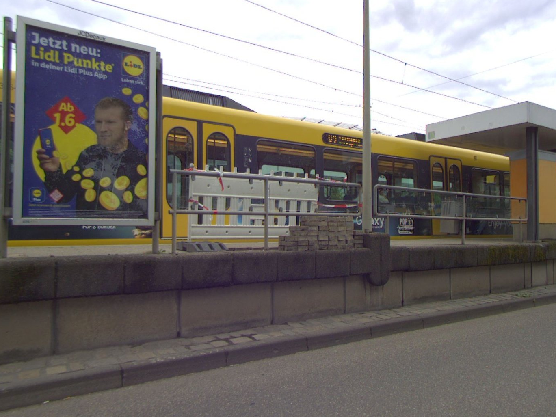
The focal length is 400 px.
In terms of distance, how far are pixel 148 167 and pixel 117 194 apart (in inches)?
16.9

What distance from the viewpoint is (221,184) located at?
5456 mm

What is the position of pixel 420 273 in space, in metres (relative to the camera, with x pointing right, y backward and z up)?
(2.25, -6.52, -1.00)

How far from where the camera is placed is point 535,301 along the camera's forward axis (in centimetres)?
729

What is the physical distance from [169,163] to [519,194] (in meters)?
7.48

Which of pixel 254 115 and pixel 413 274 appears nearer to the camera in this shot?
pixel 413 274

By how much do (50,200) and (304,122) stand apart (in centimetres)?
587

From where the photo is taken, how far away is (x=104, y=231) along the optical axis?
240 inches

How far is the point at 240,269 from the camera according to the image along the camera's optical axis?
4.54 m

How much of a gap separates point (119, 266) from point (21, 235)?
107 inches

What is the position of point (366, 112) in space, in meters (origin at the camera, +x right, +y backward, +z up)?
(1.30, -6.07, 1.37)

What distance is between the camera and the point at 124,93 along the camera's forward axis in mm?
4057

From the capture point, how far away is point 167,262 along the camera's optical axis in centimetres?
406

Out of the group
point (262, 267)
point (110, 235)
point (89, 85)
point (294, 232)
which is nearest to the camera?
point (89, 85)

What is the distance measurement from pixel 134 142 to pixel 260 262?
1.90 metres

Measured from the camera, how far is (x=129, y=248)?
4297 mm

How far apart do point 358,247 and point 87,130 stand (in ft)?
12.1

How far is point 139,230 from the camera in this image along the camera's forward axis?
6.36 metres

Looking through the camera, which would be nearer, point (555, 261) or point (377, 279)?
point (377, 279)

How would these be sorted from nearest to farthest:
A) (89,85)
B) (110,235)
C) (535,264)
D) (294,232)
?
(89,85)
(294,232)
(110,235)
(535,264)

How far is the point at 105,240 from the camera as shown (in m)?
5.56

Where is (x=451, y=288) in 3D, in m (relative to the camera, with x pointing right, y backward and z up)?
(2.91, -6.96, -1.30)

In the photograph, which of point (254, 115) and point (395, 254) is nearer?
point (395, 254)
